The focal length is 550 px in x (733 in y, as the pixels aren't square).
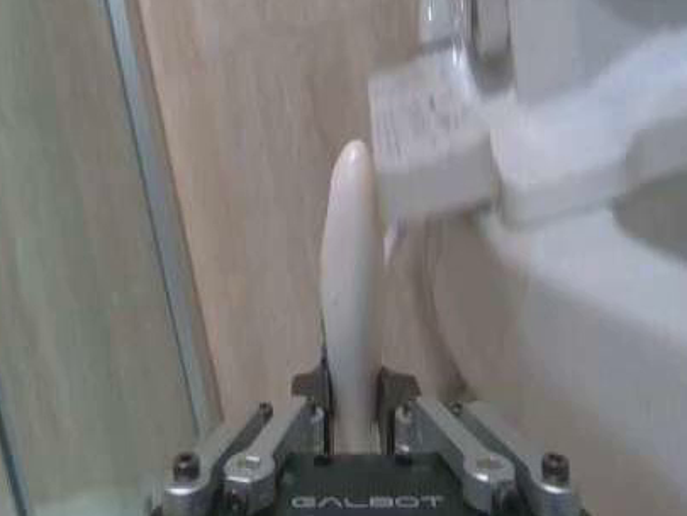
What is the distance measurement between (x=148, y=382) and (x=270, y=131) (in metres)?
0.30

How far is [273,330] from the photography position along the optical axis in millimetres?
771

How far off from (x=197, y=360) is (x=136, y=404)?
9.1cm

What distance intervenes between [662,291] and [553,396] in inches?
3.78

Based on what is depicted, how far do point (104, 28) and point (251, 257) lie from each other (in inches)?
11.52

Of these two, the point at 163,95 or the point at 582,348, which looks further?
the point at 163,95

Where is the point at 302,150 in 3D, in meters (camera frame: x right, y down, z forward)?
(-0.059, -0.112, 0.758)

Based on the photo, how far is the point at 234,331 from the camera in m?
0.77

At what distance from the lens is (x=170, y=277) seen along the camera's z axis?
746mm

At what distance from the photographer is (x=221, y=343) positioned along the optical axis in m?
0.78

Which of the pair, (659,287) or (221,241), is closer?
(659,287)

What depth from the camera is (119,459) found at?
2.303 ft

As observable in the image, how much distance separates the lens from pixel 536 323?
0.35 m

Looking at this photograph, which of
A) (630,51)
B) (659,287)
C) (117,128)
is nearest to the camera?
(659,287)

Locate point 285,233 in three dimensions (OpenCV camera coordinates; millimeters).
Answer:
(-83, -26, 764)

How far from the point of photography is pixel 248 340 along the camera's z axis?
774mm

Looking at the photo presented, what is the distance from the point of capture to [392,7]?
74.7cm

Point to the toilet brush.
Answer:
(350,280)
